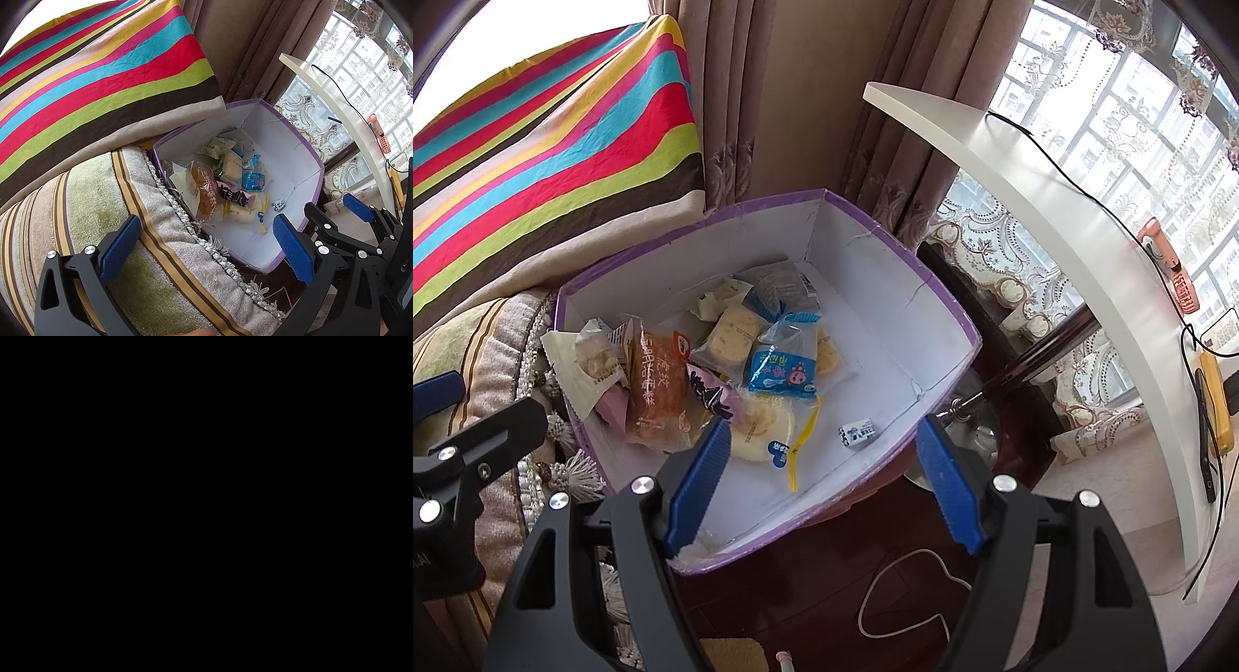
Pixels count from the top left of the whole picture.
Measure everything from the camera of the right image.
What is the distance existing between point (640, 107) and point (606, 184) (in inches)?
4.43

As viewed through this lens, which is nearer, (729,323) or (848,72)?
(729,323)

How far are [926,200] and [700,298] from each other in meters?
0.583

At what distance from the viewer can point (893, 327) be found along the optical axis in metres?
0.360

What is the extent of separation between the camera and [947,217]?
3.299 feet

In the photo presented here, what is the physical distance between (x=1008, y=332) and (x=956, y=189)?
512mm

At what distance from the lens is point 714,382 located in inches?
10.18

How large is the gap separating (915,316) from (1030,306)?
76.3cm

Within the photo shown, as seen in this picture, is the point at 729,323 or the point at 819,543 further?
the point at 819,543

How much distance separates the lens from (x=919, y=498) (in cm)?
76.8

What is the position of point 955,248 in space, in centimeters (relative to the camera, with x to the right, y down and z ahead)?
(45.4, -32.1, 101.2)

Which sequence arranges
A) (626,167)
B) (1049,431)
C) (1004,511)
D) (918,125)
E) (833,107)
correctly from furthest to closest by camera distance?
(1049,431), (833,107), (626,167), (918,125), (1004,511)

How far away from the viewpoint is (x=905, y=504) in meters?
0.751

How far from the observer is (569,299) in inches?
8.08

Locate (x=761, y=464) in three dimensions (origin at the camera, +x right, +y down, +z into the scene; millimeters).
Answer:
(-59, 115, 276)

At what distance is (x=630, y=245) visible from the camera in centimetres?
22.2

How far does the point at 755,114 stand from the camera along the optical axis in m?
0.544
